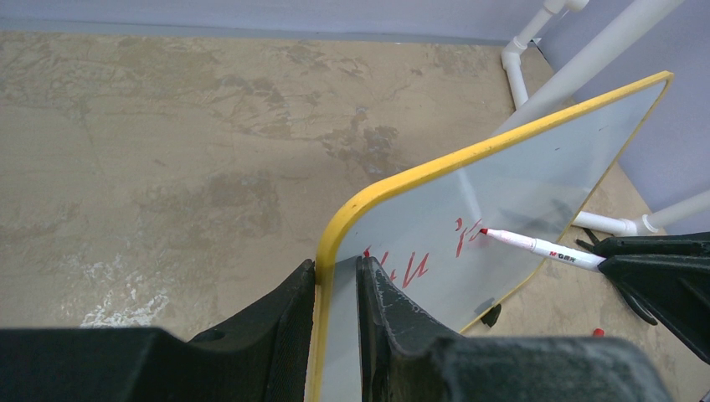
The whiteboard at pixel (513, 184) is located 13 cm from the end effector's fingertips.
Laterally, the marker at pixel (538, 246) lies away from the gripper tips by 12 cm to the right.
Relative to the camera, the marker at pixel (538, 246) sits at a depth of 22 cm.
